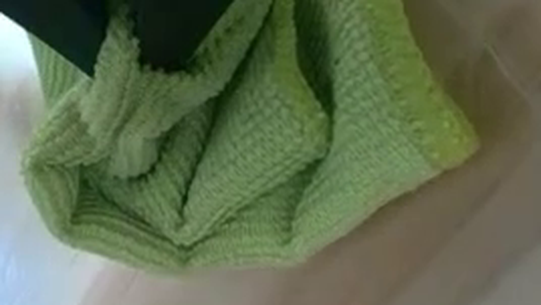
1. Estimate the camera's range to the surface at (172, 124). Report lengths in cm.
10.5 cm
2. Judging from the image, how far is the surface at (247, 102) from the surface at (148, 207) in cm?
2.9 cm
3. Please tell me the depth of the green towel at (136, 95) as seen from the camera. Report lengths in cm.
9.6 cm
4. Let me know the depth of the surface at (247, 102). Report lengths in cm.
9.9 cm
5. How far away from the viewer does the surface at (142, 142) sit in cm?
10.6 cm
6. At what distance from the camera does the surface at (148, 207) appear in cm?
11.4 cm
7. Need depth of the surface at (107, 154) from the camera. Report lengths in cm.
11.1 cm
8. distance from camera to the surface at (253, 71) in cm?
9.9 cm
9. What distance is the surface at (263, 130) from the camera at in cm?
9.6 cm
